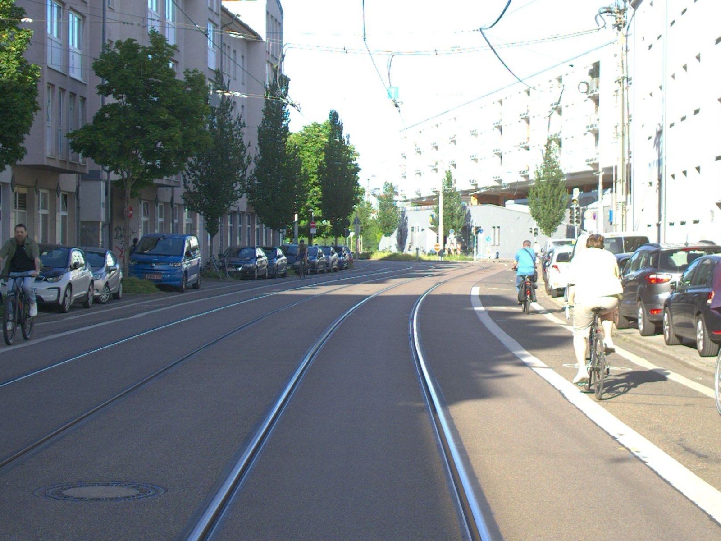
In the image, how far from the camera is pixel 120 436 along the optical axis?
12020mm

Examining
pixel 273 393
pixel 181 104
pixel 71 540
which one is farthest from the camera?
pixel 181 104

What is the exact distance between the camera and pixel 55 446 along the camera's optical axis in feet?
37.2

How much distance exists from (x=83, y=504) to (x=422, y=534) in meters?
2.10

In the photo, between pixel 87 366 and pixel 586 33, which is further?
pixel 586 33

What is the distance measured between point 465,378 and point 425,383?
1.00 meters

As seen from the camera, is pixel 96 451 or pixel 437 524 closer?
pixel 437 524

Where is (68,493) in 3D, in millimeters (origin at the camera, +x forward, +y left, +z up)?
(9352, 1776, -1346)

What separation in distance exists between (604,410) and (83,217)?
41874mm

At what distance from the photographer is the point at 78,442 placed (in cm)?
1164

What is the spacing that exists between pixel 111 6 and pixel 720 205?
2500cm

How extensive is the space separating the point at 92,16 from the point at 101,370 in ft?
115

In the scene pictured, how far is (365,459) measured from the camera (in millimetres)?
10888

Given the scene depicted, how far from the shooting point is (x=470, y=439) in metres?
12.1

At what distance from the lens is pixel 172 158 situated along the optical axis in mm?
49946

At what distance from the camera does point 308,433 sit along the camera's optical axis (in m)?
12.3

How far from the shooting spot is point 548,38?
4408 centimetres

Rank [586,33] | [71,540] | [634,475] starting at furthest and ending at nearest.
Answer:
[586,33], [634,475], [71,540]

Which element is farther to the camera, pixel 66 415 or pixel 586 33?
pixel 586 33

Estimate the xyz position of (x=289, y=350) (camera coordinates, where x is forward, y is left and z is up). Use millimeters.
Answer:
(21572, 1001, -1105)

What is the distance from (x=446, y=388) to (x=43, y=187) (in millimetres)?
34798

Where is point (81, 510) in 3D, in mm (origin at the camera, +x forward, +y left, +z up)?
(8770, 1589, -1355)

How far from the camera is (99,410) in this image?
45.6ft
